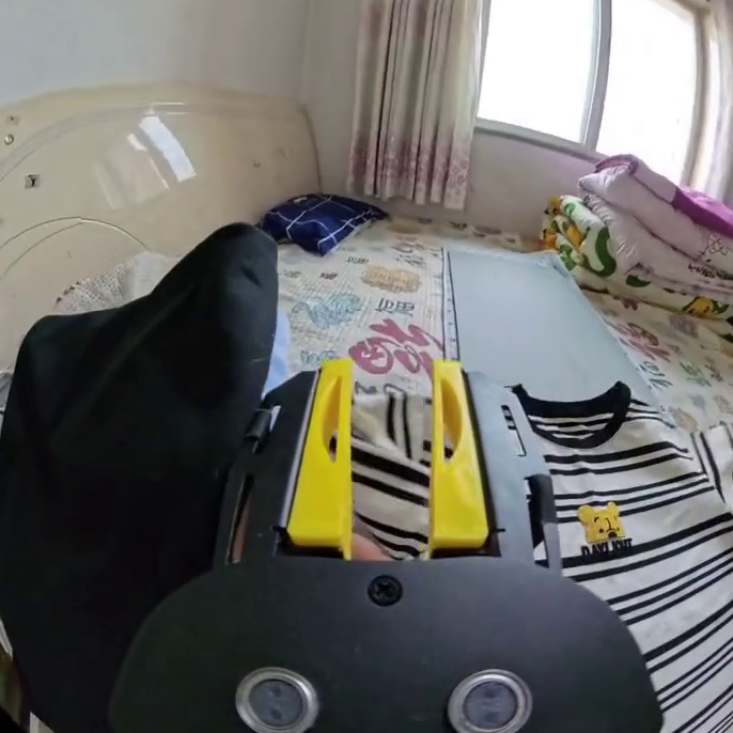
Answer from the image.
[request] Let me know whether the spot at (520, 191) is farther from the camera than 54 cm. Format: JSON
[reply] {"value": true}
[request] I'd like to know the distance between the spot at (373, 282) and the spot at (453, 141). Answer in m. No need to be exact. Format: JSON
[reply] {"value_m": 1.00}
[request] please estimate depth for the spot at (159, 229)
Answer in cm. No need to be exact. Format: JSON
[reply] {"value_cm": 70}
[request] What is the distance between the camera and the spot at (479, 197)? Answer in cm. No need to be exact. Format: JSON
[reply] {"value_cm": 142}
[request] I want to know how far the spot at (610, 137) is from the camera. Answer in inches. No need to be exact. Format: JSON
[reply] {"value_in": 42}
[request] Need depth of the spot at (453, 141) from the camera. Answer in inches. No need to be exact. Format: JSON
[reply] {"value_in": 47}
